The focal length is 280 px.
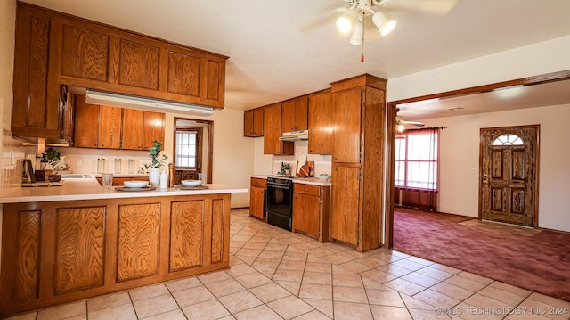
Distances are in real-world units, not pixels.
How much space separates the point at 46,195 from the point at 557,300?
14.6 ft

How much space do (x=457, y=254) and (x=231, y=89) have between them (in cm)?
426

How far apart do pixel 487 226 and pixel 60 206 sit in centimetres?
686

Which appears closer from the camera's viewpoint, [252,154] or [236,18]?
[236,18]

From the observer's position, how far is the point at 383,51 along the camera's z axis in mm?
3010

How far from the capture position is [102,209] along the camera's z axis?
241 centimetres

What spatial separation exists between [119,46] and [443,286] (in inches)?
155

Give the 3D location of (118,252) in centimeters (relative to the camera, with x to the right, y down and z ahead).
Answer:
(-148, 82, 248)

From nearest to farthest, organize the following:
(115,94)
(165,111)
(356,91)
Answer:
(115,94) → (165,111) → (356,91)

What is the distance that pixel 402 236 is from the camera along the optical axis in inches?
186

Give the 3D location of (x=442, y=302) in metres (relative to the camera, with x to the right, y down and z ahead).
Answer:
(1.38, 1.26, 2.47)

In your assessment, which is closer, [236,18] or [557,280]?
[236,18]

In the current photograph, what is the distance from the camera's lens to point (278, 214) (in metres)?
5.10

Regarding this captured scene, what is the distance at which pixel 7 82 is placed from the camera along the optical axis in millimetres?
2127

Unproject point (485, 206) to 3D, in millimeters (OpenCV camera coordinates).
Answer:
(4513, 1041, 6297)

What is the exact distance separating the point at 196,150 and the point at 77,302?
5584 millimetres

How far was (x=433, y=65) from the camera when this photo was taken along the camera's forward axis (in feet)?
11.2

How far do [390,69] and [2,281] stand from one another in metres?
4.28

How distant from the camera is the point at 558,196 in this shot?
5.37m

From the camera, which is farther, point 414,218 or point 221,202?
point 414,218

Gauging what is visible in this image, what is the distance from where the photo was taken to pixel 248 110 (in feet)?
22.1

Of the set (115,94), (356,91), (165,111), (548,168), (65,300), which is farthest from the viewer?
(548,168)

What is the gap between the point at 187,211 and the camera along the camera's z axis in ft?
9.23
